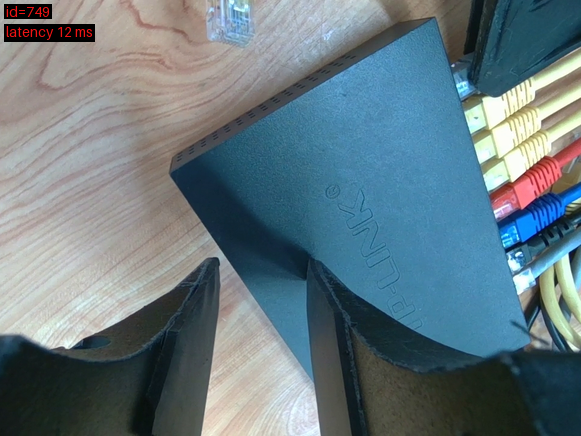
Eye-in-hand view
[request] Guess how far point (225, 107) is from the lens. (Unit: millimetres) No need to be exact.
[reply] approximately 147mm
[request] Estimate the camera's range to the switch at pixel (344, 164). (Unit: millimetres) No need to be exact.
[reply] approximately 139mm
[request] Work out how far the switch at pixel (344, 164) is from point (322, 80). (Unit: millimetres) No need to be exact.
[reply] approximately 29mm
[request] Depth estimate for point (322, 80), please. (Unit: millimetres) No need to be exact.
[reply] approximately 132mm
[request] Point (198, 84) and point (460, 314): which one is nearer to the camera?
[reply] point (198, 84)
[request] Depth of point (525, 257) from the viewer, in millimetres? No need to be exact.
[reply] approximately 185mm
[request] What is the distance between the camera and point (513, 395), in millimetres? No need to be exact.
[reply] approximately 32mm
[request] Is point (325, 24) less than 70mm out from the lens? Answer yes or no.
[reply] no
